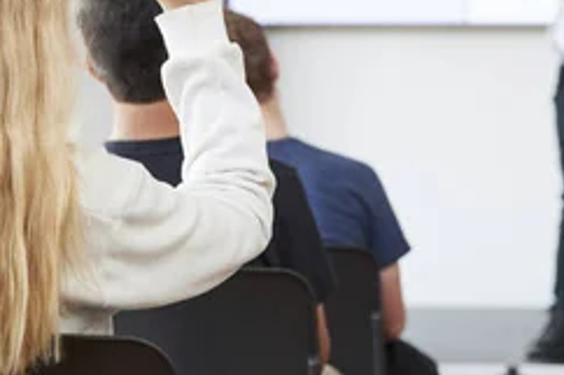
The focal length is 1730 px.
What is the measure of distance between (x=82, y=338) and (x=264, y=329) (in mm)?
917

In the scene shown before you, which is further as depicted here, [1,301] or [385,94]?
[385,94]

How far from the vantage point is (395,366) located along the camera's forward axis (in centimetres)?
370

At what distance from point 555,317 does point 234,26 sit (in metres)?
2.55

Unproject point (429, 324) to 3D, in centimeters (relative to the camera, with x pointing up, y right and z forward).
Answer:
(-47, 51, 593)

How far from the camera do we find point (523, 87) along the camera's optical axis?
6449mm

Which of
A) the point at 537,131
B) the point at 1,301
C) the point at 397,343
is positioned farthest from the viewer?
the point at 537,131

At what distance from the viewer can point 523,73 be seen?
644 cm

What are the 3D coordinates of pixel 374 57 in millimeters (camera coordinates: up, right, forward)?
(492, 347, 6500)

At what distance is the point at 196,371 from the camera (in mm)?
2652

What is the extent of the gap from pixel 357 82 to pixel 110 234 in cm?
484

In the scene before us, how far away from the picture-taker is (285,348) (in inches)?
103

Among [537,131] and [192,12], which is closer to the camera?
[192,12]

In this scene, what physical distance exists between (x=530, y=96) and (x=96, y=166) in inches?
191

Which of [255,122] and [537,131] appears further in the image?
[537,131]

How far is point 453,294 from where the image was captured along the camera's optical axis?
21.5ft

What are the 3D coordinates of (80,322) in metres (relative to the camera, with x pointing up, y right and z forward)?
(-0.14, -0.21, 1.85)

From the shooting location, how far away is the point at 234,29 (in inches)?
119

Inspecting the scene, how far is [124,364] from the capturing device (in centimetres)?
171

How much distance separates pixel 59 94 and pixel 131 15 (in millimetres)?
946

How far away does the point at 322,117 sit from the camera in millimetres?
6574

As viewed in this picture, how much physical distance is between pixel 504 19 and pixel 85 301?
15.7 ft

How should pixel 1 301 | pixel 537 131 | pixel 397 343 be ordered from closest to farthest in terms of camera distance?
pixel 1 301 → pixel 397 343 → pixel 537 131
